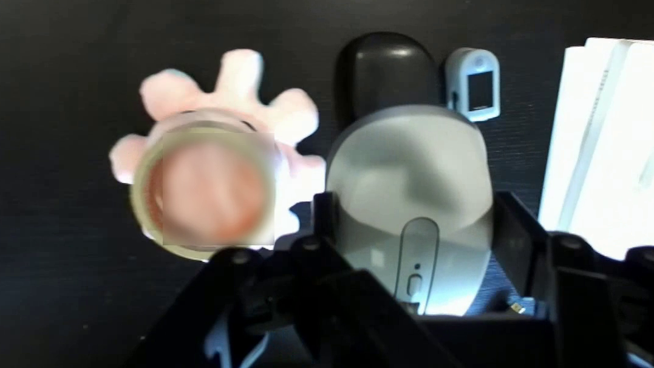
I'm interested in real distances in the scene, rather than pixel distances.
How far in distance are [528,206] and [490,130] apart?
0.103m

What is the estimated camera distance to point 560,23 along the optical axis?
39.8 centimetres

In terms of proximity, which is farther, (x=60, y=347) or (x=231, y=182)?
(x=60, y=347)

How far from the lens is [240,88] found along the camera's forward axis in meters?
0.354

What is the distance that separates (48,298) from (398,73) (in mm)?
372

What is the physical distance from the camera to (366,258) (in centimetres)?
15.6

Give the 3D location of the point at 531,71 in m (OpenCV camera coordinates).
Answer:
(0.190, -0.105, 0.411)

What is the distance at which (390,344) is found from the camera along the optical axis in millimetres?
79

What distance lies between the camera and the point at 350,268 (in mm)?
112

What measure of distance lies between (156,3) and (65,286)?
26.7cm

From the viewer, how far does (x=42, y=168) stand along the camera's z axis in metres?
0.370

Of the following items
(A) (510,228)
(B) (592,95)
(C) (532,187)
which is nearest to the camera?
(A) (510,228)

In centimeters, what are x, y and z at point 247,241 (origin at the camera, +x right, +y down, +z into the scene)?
(-5.6, 4.0, 31.3)

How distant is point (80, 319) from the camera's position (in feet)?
1.409

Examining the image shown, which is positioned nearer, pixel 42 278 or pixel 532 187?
pixel 42 278

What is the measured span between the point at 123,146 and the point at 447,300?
29.2 centimetres

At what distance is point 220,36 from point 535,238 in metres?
0.299

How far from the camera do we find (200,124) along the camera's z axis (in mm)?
292

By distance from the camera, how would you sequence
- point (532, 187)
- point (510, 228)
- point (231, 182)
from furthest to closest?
1. point (532, 187)
2. point (231, 182)
3. point (510, 228)

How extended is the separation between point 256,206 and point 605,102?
34.8 cm

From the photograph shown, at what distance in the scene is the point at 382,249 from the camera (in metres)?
0.154

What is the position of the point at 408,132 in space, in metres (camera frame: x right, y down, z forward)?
(0.027, -0.017, 0.149)

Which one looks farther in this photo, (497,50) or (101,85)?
(497,50)
